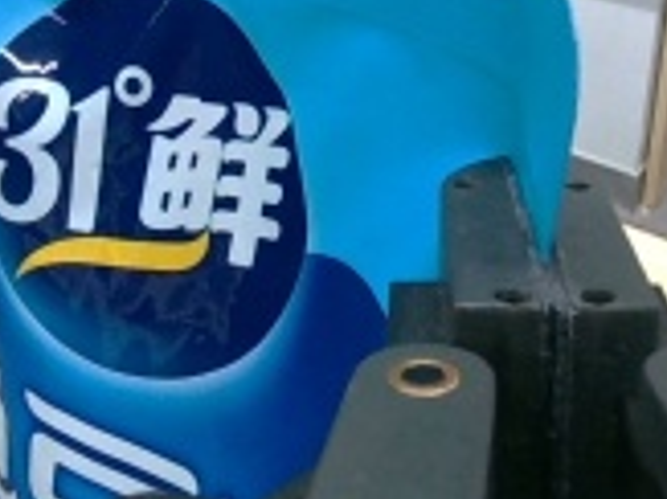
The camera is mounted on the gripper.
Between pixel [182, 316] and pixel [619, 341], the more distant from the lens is pixel [182, 316].
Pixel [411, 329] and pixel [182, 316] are 9.4 centimeters apart.
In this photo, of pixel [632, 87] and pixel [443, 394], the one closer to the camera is pixel [443, 394].
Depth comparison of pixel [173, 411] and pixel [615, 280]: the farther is pixel [173, 411].
